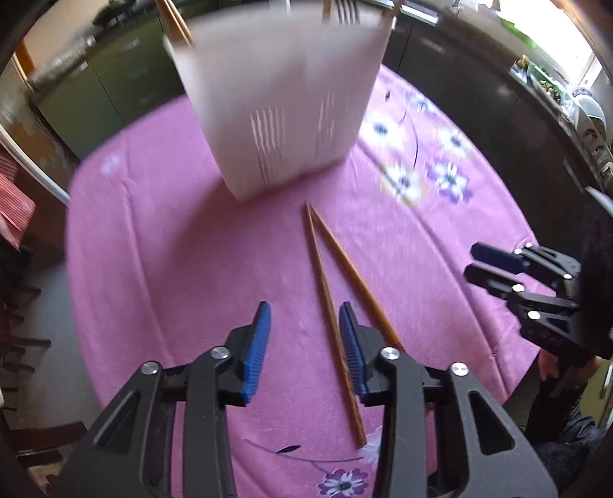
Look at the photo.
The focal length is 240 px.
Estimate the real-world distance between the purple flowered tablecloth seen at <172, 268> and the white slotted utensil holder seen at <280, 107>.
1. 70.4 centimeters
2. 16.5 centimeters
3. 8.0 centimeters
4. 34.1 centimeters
2
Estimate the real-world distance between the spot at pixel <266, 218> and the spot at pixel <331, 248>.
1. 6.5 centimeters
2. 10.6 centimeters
1
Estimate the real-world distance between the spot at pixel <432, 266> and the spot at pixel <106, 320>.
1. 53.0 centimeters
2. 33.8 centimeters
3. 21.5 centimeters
2
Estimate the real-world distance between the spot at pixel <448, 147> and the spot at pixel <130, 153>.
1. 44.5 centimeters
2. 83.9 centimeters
1
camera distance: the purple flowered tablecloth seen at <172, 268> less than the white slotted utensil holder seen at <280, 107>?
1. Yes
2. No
2
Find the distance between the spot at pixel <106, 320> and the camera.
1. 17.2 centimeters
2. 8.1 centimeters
1
